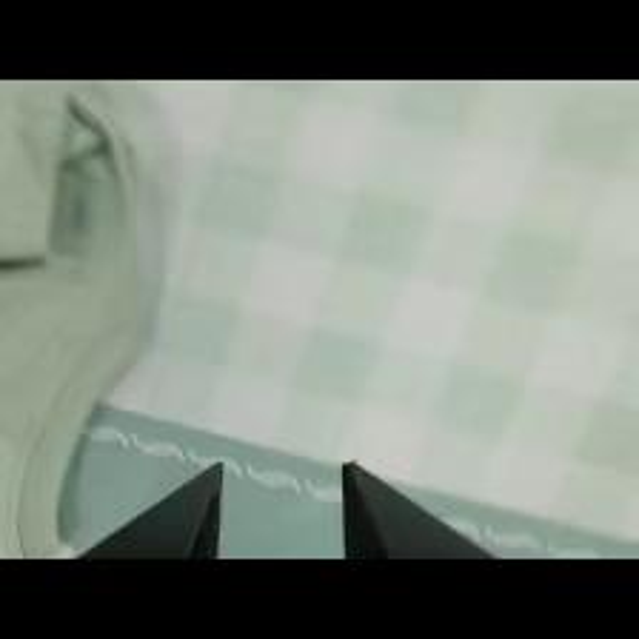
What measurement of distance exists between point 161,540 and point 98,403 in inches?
10.31

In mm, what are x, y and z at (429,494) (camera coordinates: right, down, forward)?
(87, 79, 372)

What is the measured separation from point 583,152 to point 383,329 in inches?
5.24

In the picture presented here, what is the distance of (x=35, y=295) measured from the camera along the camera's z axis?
14.86 inches

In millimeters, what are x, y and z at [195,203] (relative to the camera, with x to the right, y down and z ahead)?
(-45, -83, 359)

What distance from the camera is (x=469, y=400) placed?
1.183 ft

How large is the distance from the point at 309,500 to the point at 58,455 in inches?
5.93

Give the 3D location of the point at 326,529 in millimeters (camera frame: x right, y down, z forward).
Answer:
(29, 101, 382)

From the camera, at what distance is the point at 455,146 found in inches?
13.30

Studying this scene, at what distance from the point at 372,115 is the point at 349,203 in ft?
0.151

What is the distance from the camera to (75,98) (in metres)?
0.351

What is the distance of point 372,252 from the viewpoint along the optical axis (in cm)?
35.2

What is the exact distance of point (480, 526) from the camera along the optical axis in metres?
0.371

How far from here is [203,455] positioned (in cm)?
38.2

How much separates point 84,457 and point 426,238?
236 millimetres

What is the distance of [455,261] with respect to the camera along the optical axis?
0.348 m

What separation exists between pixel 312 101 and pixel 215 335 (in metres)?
0.136

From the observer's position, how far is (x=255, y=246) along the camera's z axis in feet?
1.178
